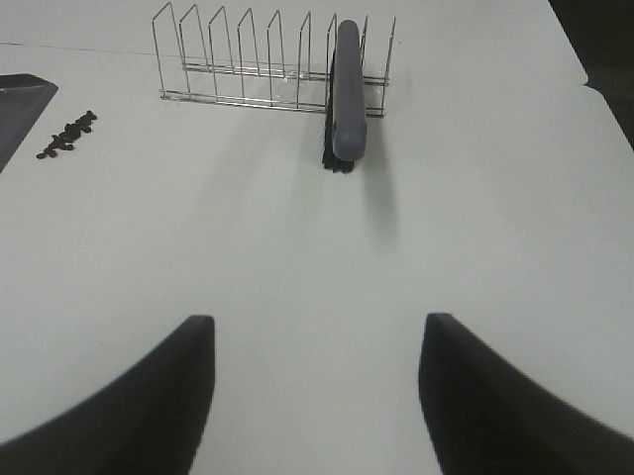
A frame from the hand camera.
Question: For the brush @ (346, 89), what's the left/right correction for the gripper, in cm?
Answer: 3 centimetres right.

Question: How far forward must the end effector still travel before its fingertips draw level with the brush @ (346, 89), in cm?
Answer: 35 centimetres.

